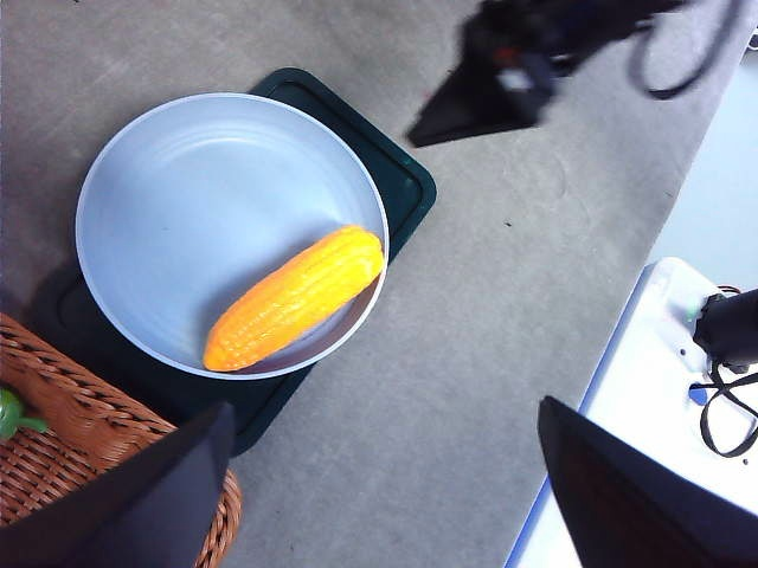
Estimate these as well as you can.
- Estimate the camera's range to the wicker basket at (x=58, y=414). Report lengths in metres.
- Around 0.299 m.
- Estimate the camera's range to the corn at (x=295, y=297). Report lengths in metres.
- Around 0.347 m.
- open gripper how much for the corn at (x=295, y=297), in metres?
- Around 0.044 m.
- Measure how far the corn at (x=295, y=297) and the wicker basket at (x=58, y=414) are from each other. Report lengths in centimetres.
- Around 14.6 cm.
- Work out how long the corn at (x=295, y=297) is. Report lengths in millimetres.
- Around 142 mm.
